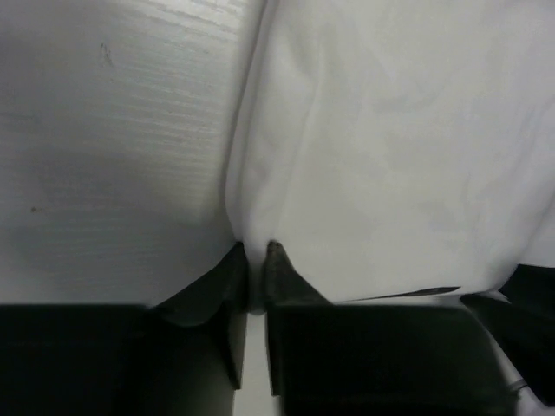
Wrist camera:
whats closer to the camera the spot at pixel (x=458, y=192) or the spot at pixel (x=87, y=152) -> The spot at pixel (x=87, y=152) is nearer.
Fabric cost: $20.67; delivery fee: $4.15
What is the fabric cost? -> $20.67
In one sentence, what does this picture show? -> A dark gripper is pinching the edge of a piece of white fabric that lies on a pale surface.
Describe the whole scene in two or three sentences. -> A white cloth covers much of the right side of the view, next to a pale, faintly lined surface on the left. Two dark gripper fingers come in from the bottom and hold a fold at the cloth's edge. The image is dim and a little blurry.
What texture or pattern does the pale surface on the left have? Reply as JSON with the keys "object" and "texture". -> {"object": "pale surface", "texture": "fine, roughly parallel lines like wood grain"}
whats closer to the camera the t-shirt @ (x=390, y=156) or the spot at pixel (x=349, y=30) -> Closer: the spot at pixel (x=349, y=30)
